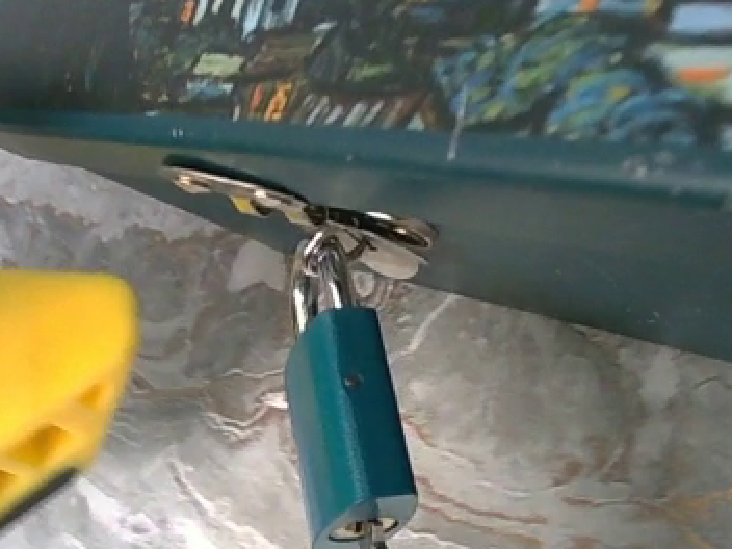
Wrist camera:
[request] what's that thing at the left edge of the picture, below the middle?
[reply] it's a yellow piece that looks like part of the gripper.
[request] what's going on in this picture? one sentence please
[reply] a teal padlock hangs from a metal latch on a dark green painted surface, with a grey marbled surface behind it and a yellow gripper part at the left edge.
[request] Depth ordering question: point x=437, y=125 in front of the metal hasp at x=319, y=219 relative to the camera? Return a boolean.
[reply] true
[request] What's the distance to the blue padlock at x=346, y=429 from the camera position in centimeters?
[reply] 9 cm
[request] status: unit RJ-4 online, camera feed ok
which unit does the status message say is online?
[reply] unit RJ-4
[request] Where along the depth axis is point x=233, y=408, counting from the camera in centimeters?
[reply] 18 cm
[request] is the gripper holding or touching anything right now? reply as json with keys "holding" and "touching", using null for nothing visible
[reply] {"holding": null, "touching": null}
